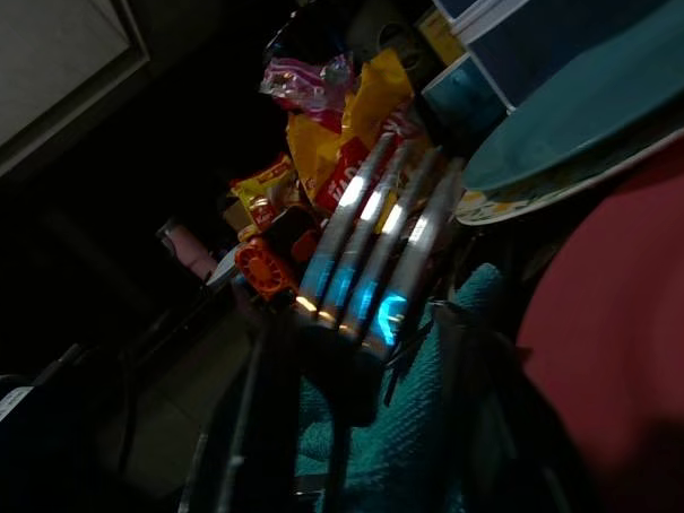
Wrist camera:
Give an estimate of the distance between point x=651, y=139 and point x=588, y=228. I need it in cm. Just about 4 cm.
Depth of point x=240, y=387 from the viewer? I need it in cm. It's roughly 8 cm from the lens.
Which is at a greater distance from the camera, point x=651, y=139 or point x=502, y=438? Point x=651, y=139, it's more distant.
